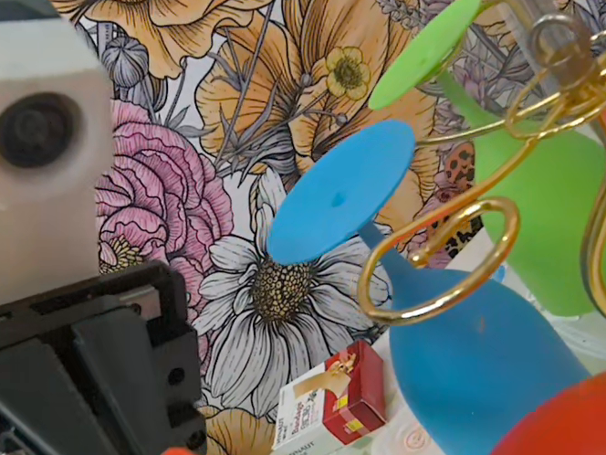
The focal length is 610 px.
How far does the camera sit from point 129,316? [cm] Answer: 17.2 centimeters
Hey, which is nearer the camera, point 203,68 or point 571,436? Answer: point 571,436
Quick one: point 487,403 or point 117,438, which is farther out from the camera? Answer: point 487,403
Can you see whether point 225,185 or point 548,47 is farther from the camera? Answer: point 225,185
